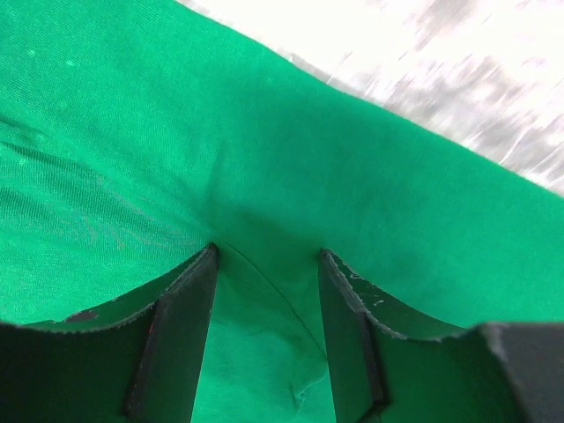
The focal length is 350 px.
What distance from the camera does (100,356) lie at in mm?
56

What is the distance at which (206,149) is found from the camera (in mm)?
136

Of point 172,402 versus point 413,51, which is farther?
point 413,51

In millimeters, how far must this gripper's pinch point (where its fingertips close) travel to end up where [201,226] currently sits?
31

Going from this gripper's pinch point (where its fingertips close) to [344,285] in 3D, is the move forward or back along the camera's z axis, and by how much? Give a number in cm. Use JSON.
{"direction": "back", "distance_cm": 4.9}

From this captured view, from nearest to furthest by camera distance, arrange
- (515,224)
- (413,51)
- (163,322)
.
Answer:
(163,322) < (413,51) < (515,224)

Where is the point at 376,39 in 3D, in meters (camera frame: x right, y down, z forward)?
(0.037, -0.067, 0.131)

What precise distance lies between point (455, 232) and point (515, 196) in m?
0.030

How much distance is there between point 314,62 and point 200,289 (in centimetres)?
9.5

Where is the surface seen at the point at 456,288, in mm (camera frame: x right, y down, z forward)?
(83, 35, 162)

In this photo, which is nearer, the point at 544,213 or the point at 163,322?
the point at 163,322

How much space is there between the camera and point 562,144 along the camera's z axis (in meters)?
0.146

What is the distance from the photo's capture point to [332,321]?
0.363ft

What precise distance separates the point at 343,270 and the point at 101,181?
101 mm

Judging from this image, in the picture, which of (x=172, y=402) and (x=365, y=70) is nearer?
(x=172, y=402)

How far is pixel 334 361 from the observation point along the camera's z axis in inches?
4.20

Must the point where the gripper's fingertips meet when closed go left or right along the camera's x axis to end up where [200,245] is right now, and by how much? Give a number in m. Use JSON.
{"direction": "left", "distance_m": 0.029}

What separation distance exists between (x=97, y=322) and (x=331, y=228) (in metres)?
0.102

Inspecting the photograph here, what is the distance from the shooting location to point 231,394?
174 millimetres

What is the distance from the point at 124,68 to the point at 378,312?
12.0 centimetres

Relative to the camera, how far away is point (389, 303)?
0.087m

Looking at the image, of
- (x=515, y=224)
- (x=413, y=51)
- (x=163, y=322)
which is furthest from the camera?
(x=515, y=224)

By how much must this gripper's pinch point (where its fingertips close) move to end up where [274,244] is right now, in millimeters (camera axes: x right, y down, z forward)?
(3, -4, 1)

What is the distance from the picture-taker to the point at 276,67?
131 mm

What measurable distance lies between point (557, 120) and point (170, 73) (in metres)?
0.158

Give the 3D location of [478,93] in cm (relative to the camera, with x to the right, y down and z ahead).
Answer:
(8.0, -4.9, 13.9)

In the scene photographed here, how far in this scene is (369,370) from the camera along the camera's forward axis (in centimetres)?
6.5
